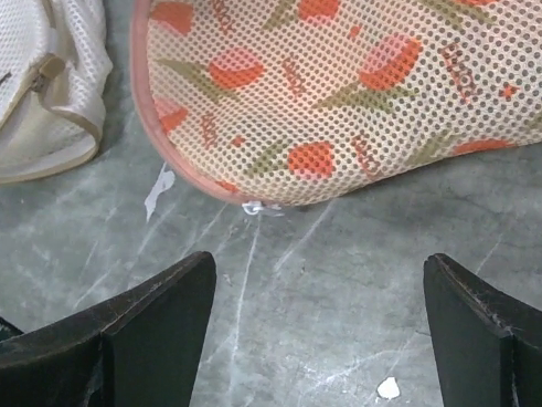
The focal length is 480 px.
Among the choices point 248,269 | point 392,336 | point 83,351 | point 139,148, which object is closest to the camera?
point 83,351

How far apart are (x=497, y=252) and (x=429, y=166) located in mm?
49

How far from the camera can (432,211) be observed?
21.0 centimetres

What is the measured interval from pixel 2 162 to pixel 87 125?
68 millimetres

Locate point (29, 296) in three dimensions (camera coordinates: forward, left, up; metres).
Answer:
(0.352, 0.163, -0.064)

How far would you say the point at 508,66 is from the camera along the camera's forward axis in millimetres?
159

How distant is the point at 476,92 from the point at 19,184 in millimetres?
333

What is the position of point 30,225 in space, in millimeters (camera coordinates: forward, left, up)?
(363, 168, -15)

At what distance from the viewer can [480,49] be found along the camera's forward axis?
0.16m

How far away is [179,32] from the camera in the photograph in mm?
248

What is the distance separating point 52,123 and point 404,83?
0.23 metres

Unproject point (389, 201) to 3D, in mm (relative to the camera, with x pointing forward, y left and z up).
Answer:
(222, -56, 1)

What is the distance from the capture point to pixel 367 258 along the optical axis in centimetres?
22.3

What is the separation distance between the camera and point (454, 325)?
0.347 feet

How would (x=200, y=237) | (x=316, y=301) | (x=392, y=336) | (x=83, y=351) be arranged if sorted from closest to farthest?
(x=83, y=351) → (x=392, y=336) → (x=316, y=301) → (x=200, y=237)

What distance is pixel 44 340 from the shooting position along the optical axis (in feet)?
0.29

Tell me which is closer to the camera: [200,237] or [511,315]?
[511,315]

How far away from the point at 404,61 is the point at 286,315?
13.4 cm

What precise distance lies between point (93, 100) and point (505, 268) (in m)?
0.26

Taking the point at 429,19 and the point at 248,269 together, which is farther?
the point at 248,269

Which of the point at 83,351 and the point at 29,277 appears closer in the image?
the point at 83,351

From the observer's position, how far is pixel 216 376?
0.26 metres

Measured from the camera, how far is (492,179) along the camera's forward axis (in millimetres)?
197
